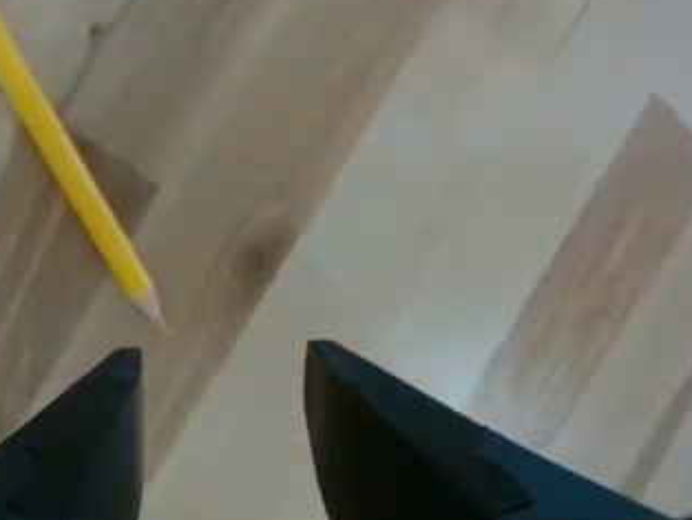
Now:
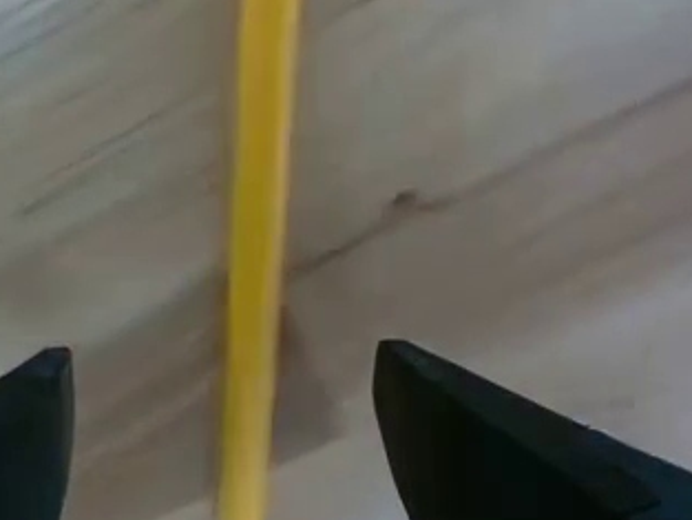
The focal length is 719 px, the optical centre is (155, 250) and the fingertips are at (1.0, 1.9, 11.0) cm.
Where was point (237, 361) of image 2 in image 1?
[67, 185]
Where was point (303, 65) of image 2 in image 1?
out of view
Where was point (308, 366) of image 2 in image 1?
[108, 157]
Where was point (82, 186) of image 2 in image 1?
out of view
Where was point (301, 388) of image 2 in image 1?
[112, 172]
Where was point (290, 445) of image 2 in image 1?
[131, 217]
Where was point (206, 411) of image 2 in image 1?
[70, 222]
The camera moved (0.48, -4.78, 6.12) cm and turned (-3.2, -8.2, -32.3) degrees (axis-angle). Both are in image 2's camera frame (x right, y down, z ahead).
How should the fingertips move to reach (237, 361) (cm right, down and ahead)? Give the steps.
Same point in image 1: (67, 185)
Lens distortion: small
Without the rotation = (67, 185) rotated by (3.2, 8.2, 32.3) degrees = (224, 138)
Disparity in y = 138 - 361 = -223 px
Pixels from centre = 138 - 250 = -112 px
Depth = (focal length * move down - pixels from centre * move ahead) / disparity = (719 * (-4.78) - (-112) * 6.12) / (-223) = (-3436.82 - (-685.44)) / (-223) = -2751.38 / (-223) = 12.3 cm
Right of the camera = (x - centre x) * depth / focal length = (237 - 155) * 12.3 / 719 = 1.4 cm
Down from the camera = (y - centre y) * depth / focal length = (361 - 250) * 12.3 / 719 = 1.9 cm
Offset = (right, down, depth) - fingertips = (1.4, 1.9, 12.3) - (1.0, 1.9, 11.0) = (0.4, 0.0, 1.3) cm
Between the fingers? maybe
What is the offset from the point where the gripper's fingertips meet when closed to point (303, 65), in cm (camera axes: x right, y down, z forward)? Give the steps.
Same point in image 1: out of view, so can't triangulate
Estimated depth ≈ 10.1 cm
Right of the camera = (x - centre x) * depth / focal length = (303 - 155) * 10.1 / 719 = 2.1 cm
Down from the camera = (y - centre y) * depth / focal length = (65 - 250) * 10.1 / 719 = -2.6 cm
Offset = (right, down, depth) - fingertips = (2.1, -2.6, 10.1) - (1.0, 1.9, 11.0) = (1.1, -4.5, -0.9) cm
Between the fingers? no
